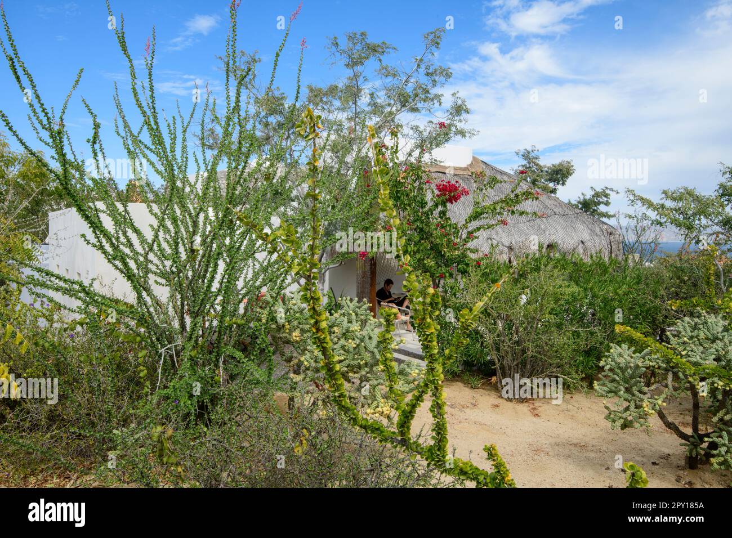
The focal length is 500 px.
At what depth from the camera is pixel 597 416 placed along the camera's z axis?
5.88 metres

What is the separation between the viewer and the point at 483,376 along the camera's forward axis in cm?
732

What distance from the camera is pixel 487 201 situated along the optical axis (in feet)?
52.0

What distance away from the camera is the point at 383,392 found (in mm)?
5027

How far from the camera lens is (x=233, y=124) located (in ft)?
12.8

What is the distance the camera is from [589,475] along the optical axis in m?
4.33

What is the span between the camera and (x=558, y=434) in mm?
5301

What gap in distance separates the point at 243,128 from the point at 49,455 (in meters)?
2.72

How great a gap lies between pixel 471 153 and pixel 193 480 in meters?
14.0

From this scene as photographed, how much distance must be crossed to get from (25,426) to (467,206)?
11.7m

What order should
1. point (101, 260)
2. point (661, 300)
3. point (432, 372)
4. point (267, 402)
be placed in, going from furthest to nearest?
point (101, 260) > point (661, 300) > point (267, 402) > point (432, 372)

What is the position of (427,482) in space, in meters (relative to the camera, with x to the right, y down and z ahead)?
(0.34, 1.20, 2.81)

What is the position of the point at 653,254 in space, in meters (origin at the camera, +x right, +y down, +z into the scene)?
(7.29, -0.36, 12.75)

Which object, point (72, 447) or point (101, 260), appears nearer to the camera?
point (72, 447)

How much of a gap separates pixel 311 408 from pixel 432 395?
110cm

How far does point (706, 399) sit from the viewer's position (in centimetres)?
420

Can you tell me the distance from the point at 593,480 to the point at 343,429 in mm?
2442

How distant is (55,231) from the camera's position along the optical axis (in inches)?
469

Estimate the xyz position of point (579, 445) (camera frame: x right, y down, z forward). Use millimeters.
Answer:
(2122, 1763, 5004)
